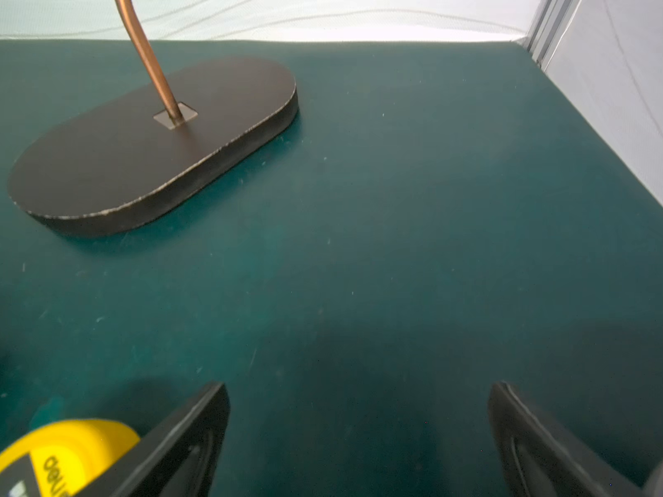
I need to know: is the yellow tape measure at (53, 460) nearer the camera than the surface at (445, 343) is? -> yes
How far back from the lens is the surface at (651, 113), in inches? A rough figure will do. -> It's about 9 inches away.
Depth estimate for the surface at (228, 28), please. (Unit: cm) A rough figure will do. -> Estimated at 37 centimeters.
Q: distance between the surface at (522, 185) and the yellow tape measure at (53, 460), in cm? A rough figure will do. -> It's about 31 centimeters.
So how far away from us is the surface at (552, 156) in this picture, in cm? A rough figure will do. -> Depth: 25 centimeters.
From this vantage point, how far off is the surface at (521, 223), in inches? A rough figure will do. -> The surface at (521, 223) sits about 8 inches away.
